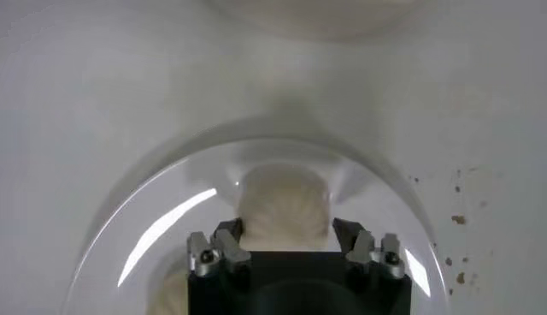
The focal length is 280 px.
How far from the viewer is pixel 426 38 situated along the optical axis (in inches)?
10.90

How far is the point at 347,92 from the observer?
0.267m

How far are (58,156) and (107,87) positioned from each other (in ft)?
0.237

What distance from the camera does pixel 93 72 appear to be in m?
0.246

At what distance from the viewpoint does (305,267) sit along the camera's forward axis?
0.148m

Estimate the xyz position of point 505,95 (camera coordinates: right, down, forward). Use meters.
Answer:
(0.233, -0.064, 0.282)

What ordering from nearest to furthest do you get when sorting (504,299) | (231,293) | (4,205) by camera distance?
(231,293) < (4,205) < (504,299)

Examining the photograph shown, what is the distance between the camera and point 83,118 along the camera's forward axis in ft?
0.798

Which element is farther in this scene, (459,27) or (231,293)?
(459,27)

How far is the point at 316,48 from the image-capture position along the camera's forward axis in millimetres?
266

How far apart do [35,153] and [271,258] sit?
228mm

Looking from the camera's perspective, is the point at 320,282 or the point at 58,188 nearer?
the point at 320,282

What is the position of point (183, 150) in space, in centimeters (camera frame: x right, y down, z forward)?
(-8.4, -0.8, 25.0)

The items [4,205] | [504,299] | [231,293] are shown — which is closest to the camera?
[231,293]

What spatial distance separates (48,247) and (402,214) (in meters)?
0.308

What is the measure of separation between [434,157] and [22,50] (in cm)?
38.8

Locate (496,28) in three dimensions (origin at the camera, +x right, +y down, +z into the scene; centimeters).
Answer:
(22.5, -13.3, 28.4)

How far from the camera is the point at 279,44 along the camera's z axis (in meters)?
0.263

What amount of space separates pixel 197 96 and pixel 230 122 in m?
0.038

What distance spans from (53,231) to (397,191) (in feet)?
1.015

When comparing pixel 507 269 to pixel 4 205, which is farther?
pixel 507 269

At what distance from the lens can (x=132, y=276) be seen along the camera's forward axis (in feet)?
0.747

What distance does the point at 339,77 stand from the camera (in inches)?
10.50
